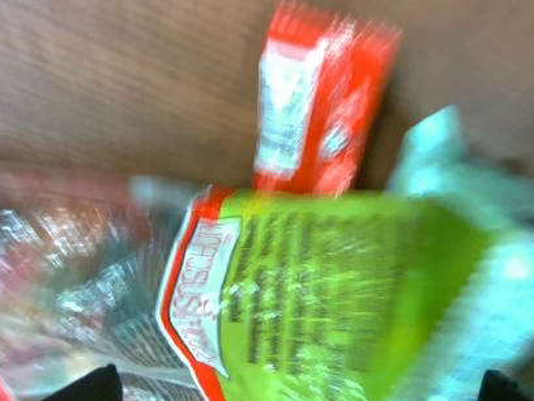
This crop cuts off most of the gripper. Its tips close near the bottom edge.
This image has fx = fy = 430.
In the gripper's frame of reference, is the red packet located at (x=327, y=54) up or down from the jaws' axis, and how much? up by 68 mm
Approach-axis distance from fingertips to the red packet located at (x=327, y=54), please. 60 mm
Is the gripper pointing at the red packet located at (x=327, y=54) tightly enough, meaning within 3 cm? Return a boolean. false
